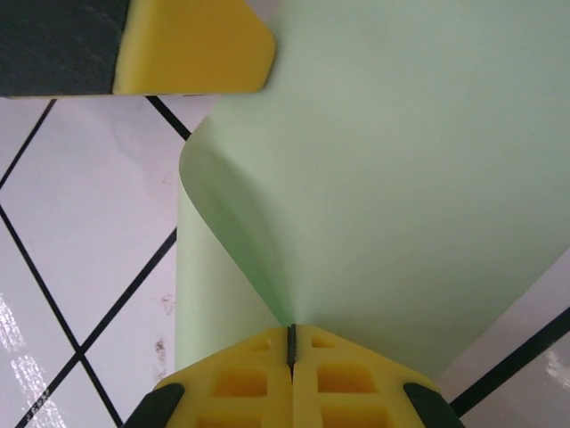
camera range to the point at (519, 247): 84 millimeters
farther-by the point at (75, 170) vs the point at (314, 218): 58 millimeters
range to the sheet near (400, 160): 93 millimeters
greater camera distance (the point at (510, 221), the point at (219, 126)): the point at (219, 126)
